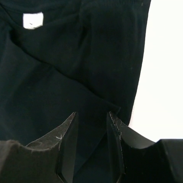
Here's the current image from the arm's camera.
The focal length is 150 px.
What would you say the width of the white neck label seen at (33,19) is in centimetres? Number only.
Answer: 1.8
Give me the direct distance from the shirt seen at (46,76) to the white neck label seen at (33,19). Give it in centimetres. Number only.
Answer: 6.9
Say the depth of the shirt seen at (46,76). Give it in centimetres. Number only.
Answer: 17.1
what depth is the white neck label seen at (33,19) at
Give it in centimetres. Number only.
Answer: 17.5
